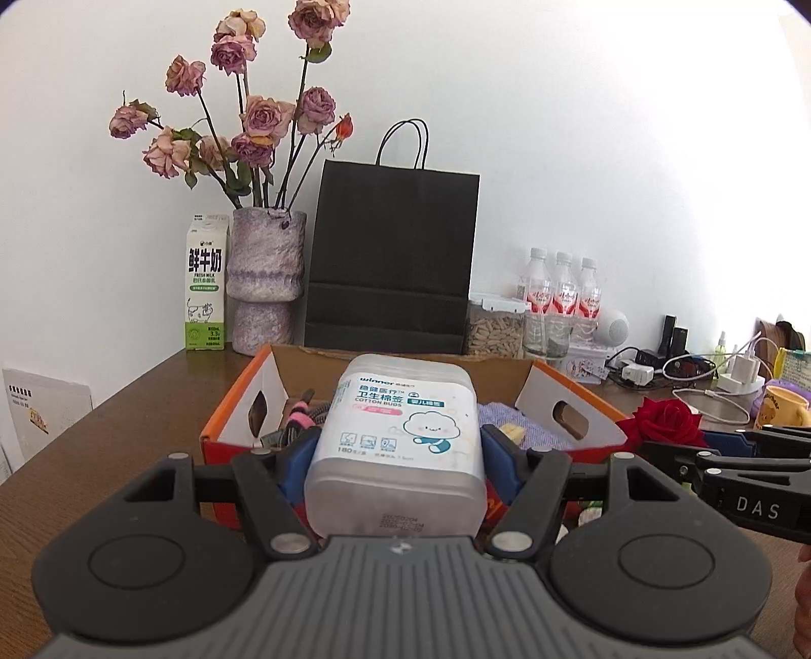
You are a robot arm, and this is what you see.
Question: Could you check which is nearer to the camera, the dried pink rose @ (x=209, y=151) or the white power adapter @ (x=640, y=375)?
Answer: the dried pink rose

